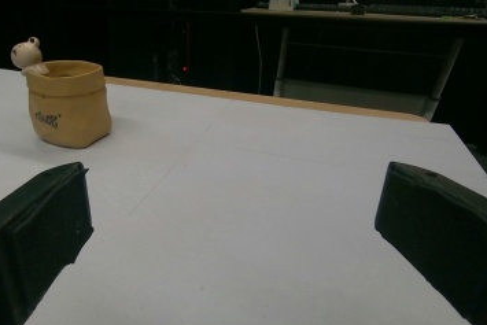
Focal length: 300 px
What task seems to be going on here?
It isn't clear, but the open gripper is over a table with a tan pot on it, so it may be about to reach for something.

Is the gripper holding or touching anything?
No, there is nothing between the gripper's fingers.

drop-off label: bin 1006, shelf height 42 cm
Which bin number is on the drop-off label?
The drop-off label says bin 1006.

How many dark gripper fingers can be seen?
Two dark gripper fingers can be seen.

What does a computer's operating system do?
It manages the computer's hardware and lets other programs run on it.

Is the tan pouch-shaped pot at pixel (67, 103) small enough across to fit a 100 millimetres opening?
yes

